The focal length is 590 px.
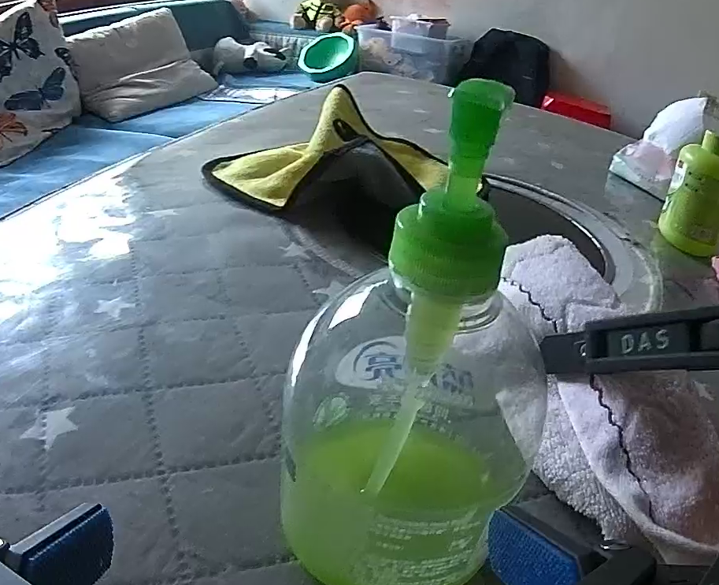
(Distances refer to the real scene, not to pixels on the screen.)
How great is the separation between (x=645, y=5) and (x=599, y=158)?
6.167 ft

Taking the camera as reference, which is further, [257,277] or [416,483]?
[257,277]

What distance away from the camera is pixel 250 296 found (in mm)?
355

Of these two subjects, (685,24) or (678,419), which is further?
(685,24)

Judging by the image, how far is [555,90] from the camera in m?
2.41

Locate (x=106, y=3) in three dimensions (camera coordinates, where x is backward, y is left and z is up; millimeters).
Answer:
(-2413, 1174, 1452)

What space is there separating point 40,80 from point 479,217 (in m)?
1.98

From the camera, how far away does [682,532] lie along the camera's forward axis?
187 mm

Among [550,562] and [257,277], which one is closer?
[550,562]

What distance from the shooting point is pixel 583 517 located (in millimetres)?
231

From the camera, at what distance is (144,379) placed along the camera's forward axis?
0.28 metres

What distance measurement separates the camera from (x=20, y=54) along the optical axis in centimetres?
157.6

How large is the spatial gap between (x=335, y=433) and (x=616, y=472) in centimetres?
12.6

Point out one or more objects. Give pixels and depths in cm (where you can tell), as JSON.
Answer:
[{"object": "towel", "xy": [615, 412], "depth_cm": 22.5}, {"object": "clear pump bottle", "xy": [410, 436]}]

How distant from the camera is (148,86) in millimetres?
1968

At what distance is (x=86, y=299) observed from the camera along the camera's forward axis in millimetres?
333

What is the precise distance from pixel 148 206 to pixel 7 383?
8.94 inches

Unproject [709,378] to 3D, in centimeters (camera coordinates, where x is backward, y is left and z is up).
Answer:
(-34.3, -24.0, -5.0)
